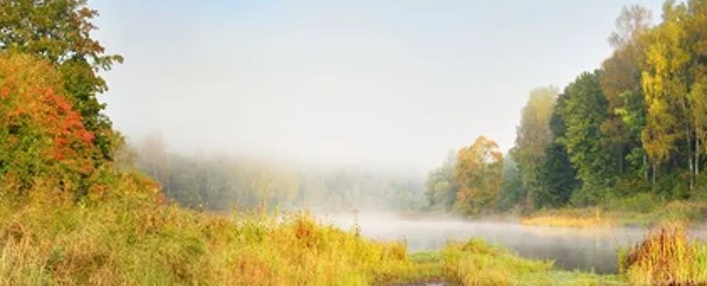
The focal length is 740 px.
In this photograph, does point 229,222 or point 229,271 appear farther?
point 229,222

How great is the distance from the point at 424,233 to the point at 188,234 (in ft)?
157

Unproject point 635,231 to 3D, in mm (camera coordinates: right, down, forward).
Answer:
(19203, 6000, 49861)

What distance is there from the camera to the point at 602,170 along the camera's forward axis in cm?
7850

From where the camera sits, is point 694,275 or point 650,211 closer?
point 694,275

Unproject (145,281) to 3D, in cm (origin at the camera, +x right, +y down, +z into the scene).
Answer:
(-342, 228, 1220)

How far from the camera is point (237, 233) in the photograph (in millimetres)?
17841

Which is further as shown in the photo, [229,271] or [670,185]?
[670,185]

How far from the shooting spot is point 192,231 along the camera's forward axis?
643 inches

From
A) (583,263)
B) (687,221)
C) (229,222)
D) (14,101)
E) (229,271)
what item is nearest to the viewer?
(229,271)

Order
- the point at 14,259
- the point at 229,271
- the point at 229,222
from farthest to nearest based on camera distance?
the point at 229,222 → the point at 229,271 → the point at 14,259

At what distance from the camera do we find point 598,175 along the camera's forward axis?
78880mm

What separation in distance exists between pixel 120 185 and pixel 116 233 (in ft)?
48.9

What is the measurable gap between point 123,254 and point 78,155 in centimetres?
1891

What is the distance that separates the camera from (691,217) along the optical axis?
49.4 metres

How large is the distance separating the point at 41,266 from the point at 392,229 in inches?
2297

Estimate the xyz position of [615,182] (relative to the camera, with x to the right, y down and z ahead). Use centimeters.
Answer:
(2699, 407, 7549)

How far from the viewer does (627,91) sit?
221 ft

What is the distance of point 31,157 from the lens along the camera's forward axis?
23327 mm

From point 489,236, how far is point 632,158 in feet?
82.2

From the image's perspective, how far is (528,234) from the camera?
5427 centimetres

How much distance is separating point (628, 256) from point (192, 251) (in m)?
13.2

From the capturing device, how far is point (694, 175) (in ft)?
198
